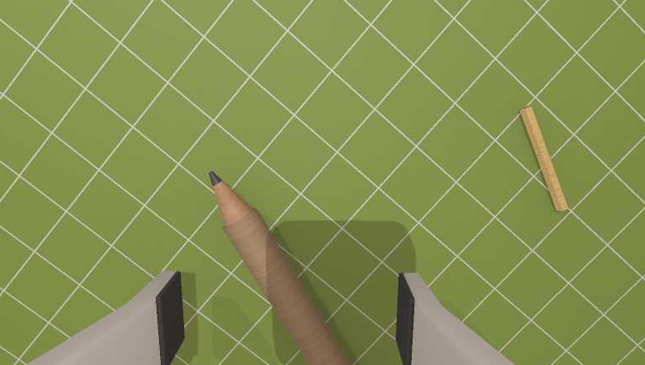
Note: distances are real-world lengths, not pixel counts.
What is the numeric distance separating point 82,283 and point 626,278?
0.655 feet

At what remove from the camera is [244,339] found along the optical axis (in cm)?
16.1

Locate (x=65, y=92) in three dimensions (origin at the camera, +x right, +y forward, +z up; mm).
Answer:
(-86, 142, 30)

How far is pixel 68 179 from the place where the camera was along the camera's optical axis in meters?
0.15

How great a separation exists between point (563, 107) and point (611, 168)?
0.03 m

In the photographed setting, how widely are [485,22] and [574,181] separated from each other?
0.211ft

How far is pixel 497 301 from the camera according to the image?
161 millimetres

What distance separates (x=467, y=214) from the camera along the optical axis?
15.4 cm

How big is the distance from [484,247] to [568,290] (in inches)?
1.45

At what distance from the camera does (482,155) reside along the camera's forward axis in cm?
15.1

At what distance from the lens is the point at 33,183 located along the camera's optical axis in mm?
148

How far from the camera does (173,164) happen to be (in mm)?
148

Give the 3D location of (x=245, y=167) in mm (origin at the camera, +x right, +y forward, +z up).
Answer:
(-27, 149, 5)

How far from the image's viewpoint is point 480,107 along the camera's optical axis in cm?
14.8
